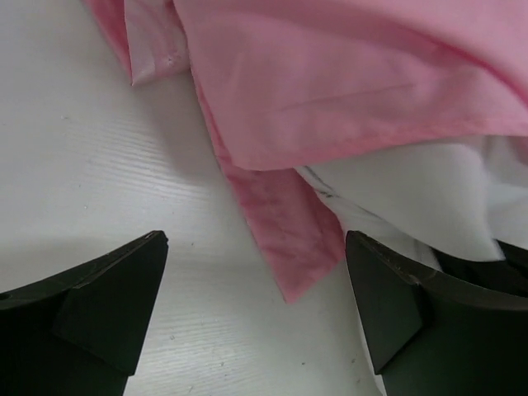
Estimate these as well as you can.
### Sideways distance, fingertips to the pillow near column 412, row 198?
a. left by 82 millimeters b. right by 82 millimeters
b

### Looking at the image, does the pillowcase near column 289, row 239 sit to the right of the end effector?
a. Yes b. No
a

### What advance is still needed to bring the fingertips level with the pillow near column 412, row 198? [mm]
25 millimeters

